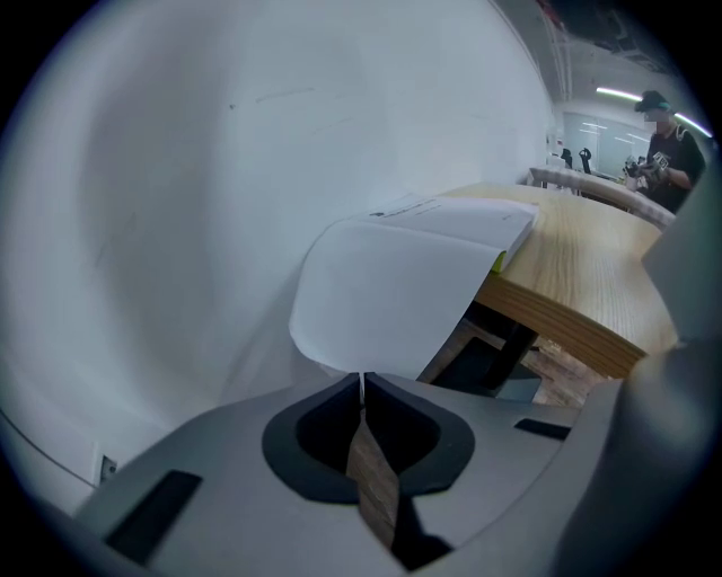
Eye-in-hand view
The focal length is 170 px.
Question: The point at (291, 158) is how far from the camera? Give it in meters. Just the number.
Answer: 0.22

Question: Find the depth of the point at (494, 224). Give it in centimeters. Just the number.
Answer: 15

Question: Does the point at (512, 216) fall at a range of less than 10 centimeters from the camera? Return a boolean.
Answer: false

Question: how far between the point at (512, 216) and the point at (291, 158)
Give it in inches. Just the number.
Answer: 13

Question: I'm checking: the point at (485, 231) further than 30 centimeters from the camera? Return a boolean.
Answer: false

